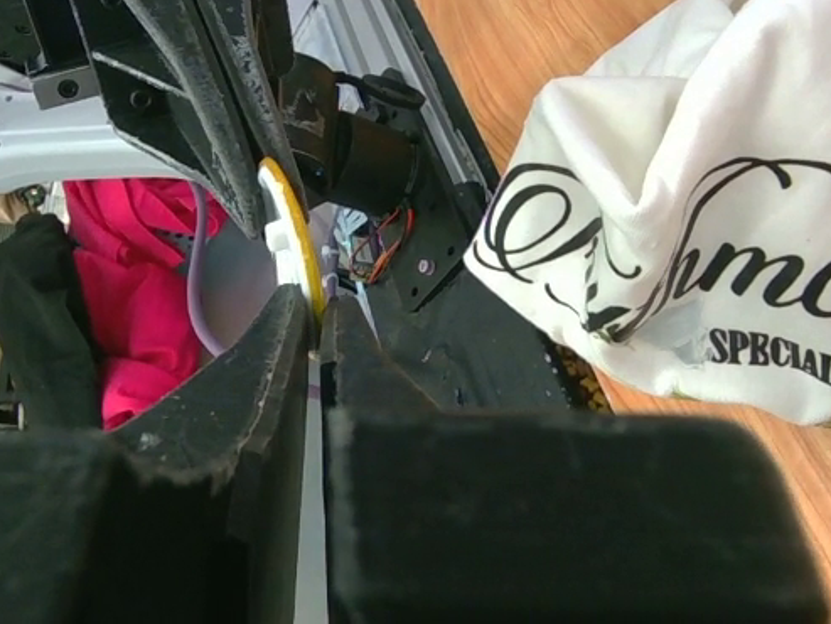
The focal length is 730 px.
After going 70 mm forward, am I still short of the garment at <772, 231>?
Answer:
No.
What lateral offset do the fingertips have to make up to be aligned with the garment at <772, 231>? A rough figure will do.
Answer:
Right by 11 cm.
